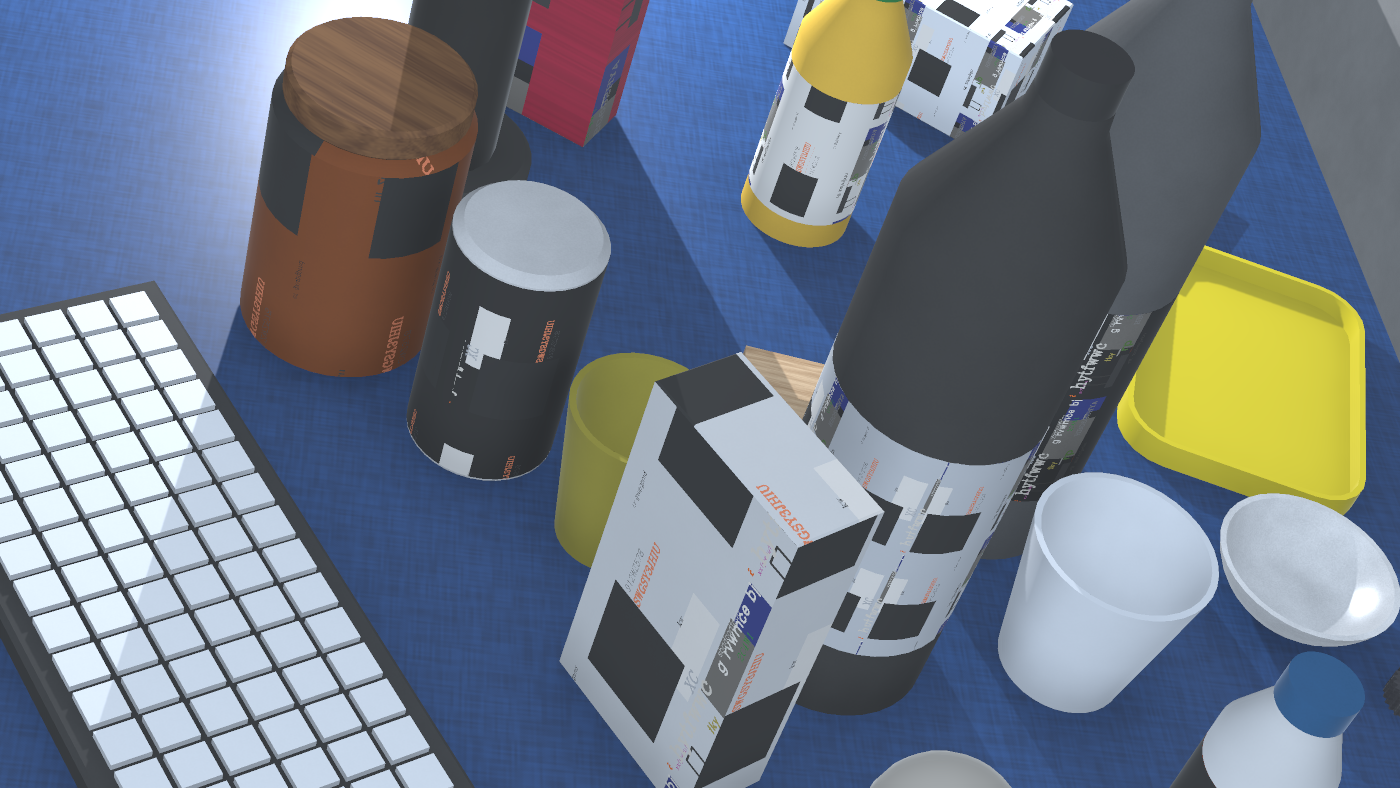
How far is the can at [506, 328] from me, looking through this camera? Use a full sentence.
The distance between the camera and the can at [506, 328] comes out to 909 millimetres.
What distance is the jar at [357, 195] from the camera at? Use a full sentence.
The z-distance from the camera to the jar at [357, 195] is 917 millimetres.
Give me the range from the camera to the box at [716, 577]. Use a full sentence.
The distance between the camera and the box at [716, 577] comes out to 809 millimetres.
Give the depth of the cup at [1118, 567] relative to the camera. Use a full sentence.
The cup at [1118, 567] is at a depth of 985 millimetres.
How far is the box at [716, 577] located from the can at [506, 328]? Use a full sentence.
The distance from the box at [716, 577] to the can at [506, 328] is 160 millimetres.
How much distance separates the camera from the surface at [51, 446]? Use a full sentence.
The picture puts the surface at [51, 446] at a depth of 905 millimetres.
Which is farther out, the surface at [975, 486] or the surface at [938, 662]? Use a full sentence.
Given the surface at [975, 486] and the surface at [938, 662], the farther one from the lens is the surface at [938, 662].
